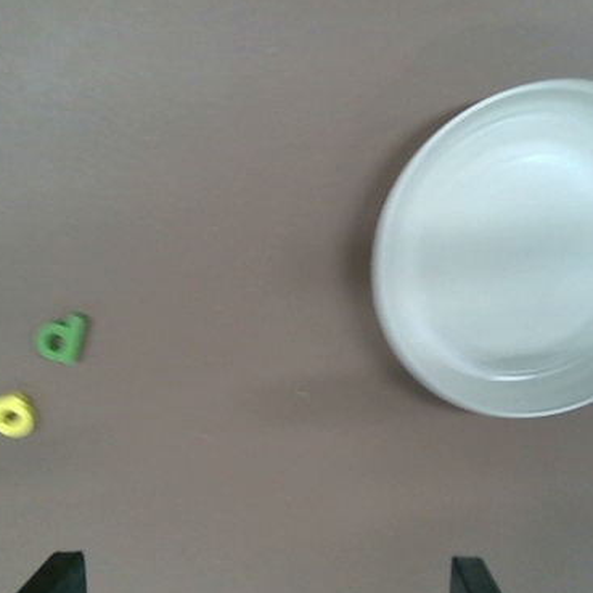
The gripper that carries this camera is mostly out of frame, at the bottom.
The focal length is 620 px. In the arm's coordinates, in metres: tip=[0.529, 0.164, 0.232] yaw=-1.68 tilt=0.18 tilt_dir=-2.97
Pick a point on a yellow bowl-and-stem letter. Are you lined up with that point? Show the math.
Yellow bowl-and-stem letter: at (8, 415)
Where the gripper would land: (274, 333)
Gap right in the image ~ -0.171 m
Gap up in the image ~ -0.050 m
Image right, in the arm's axes = (cos(yaw), sin(yaw)) = (cos(-1.68), sin(-1.68)) = (-0.109, -0.994)
Image up, in the arm's axes = (-sin(yaw), cos(yaw)) = (0.994, -0.109)
Move = gap right * image right + gap up * image up = -0.171 * (-0.109, -0.994) + (-0.050) * (0.994, -0.109) = (-0.031, 0.175) m
New position = tip + move = (0.529, 0.164) + (-0.031, 0.175) = (0.498, 0.339) m
Length of the move = sqrt((-0.031)**2 + 0.175**2) = 0.178 m
Lined up (within 0.02 m)? 0.178 >= 0.02, so no
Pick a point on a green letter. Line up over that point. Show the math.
Green letter: at (61, 338)
Where the gripper would land: (274, 333)
Gap right in the image ~ -0.132 m
Gap up in the image ~ 0.001 m
Image right, in the arm's axes = (cos(yaw), sin(yaw)) = (cos(-1.68), sin(-1.68)) = (-0.109, -0.994)
Image up, in the arm's axes = (-sin(yaw), cos(yaw)) = (0.994, -0.109)
Move = gap right * image right + gap up * image up = -0.132 * (-0.109, -0.994) + 0.001 * (0.994, -0.109) = (0.015, 0.131) m
New position = tip + move = (0.529, 0.164) + (0.015, 0.131) = (0.544, 0.295) m
Length of the move = sqrt(0.015**2 + 0.131**2) = 0.132 m
Lined up before the move (within 0.02 m)? 0.132 >= 0.02, so no
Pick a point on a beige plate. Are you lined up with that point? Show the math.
Beige plate: at (543, 246)
Where the gripper would land: (274, 333)
Gap right in the image ~ 0.165 m
Gap up in the image ~ 0.053 m
Image right, in the arm's axes = (cos(yaw), sin(yaw)) = (cos(-1.68), sin(-1.68)) = (-0.109, -0.994)
Image up, in the arm's axes = (-sin(yaw), cos(yaw)) = (0.994, -0.109)
Move = gap right * image right + gap up * image up = 0.165 * (-0.109, -0.994) + 0.053 * (0.994, -0.109) = (0.035, -0.170) m
New position = tip + move = (0.529, 0.164) + (0.035, -0.170) = (0.564, -0.006) m
Length of the move = sqrt(0.035**2 + (-0.170)**2) = 0.174 m
Lined up (within 0.02 m)? 0.174 >= 0.02, so no
